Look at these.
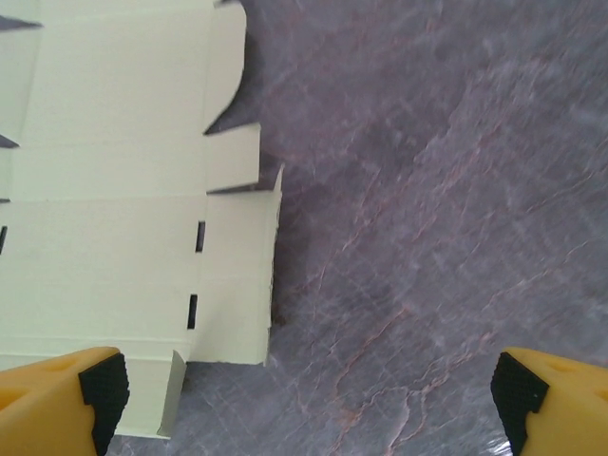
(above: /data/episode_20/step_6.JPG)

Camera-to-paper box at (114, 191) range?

It's 24.8 cm away.

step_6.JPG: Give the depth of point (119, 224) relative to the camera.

Depth: 24.3 cm.

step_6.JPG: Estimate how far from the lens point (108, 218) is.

Maybe 24.5 cm.

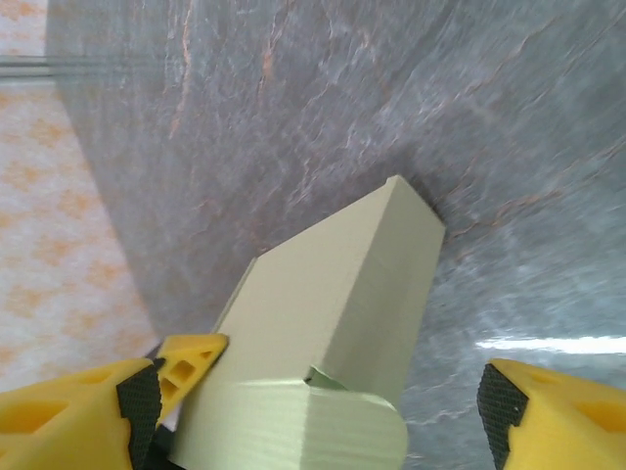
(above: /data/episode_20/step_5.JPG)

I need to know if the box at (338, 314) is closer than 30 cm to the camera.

Yes.

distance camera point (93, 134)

Looks like 59.4 cm.

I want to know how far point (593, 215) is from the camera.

That's 14.7 cm.

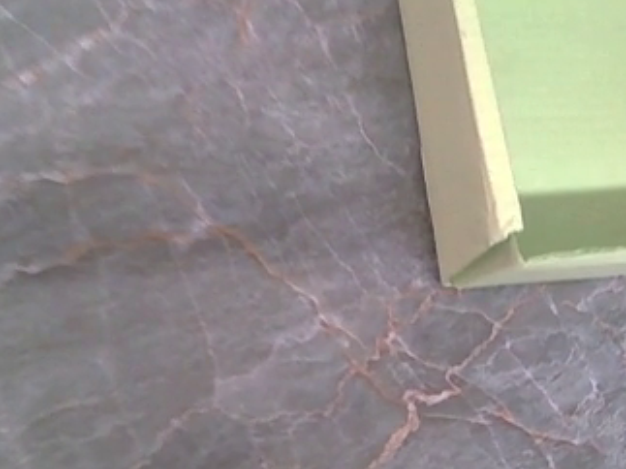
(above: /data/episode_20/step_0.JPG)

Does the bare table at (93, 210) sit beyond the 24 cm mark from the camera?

No.

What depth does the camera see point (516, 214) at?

That's 15.3 cm.

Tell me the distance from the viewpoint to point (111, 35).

Its depth is about 19.9 cm.

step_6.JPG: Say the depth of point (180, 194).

24.0 cm, roughly.

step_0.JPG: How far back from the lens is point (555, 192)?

About 20.3 cm from the camera.

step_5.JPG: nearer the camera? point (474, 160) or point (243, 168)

Pretty sure it's point (474, 160).

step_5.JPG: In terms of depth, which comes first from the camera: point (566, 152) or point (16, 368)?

Point (566, 152) is closest.

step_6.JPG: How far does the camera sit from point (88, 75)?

Point (88, 75) sits about 26.9 cm away.

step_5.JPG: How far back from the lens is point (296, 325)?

The camera is 15.9 cm from point (296, 325).

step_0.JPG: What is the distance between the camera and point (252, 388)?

The camera is 17.8 cm from point (252, 388).

